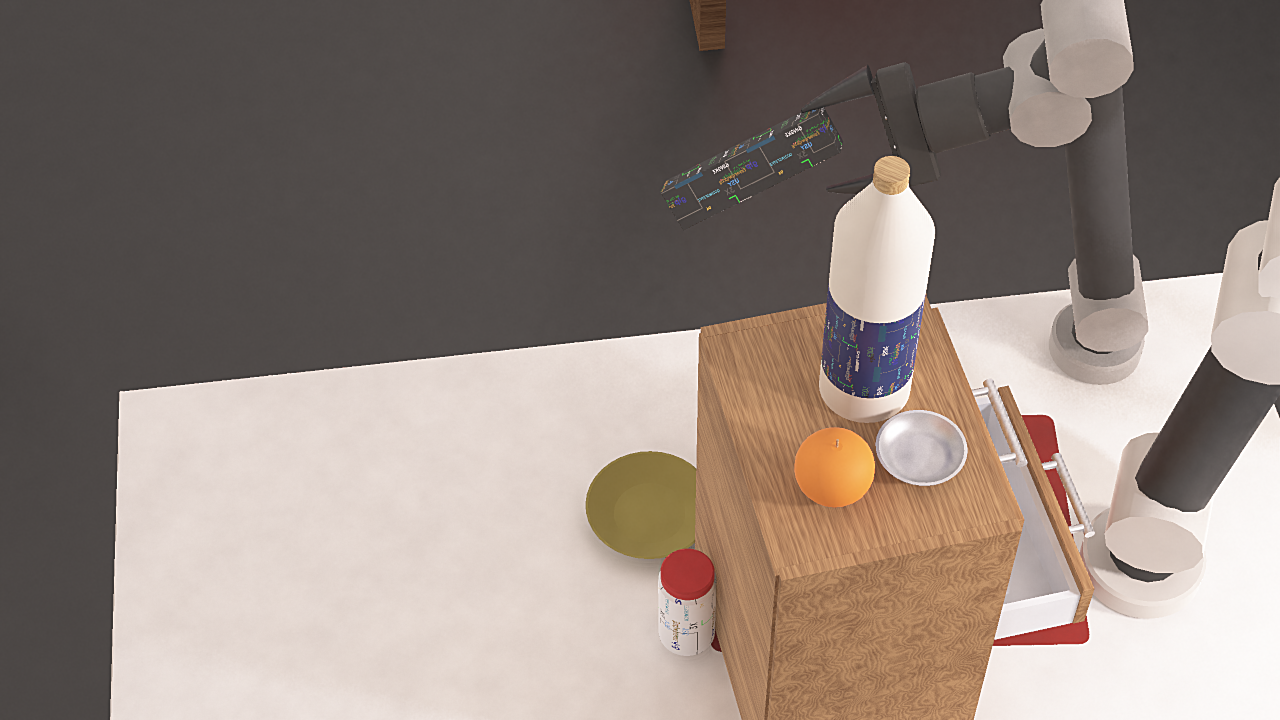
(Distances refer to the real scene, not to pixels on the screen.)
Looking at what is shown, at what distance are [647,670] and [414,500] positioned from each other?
354mm

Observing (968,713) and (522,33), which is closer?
(968,713)

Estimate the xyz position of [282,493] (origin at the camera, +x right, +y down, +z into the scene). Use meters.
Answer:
(-0.421, 0.157, 2.448)

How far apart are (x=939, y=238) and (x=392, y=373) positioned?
1.415 m

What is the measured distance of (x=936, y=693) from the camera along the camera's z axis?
2138mm

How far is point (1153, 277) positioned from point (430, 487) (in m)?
1.654

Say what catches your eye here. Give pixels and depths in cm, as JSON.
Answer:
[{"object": "bowl", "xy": [921, 447], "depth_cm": 195.8}, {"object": "bottle", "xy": [876, 297], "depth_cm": 182.8}]

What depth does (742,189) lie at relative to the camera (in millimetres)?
2297

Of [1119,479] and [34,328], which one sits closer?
[1119,479]

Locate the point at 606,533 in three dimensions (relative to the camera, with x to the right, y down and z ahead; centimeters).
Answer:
(-3.9, 20.0, 239.1)

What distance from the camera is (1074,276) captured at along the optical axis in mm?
2483

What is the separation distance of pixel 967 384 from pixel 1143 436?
0.344 m

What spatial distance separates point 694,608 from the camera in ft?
7.294

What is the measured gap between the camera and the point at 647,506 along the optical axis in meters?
2.426

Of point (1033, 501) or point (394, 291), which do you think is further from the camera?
point (394, 291)

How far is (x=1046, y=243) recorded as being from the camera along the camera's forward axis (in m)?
3.662

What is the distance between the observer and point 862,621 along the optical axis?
197.5 cm

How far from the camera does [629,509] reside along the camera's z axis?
7.953ft
